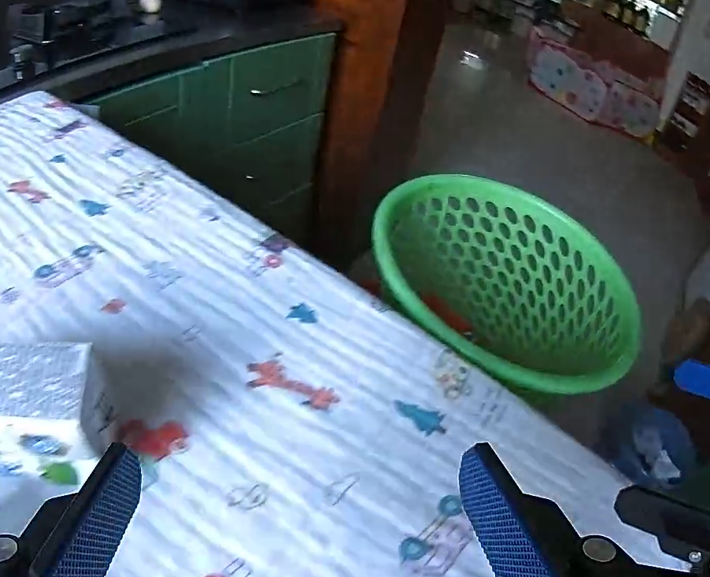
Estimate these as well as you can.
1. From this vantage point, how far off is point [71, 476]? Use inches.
7.3
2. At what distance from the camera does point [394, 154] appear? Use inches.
54.1
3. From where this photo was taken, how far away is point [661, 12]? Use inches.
135.4
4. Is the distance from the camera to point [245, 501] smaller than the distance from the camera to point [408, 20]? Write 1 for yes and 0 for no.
1
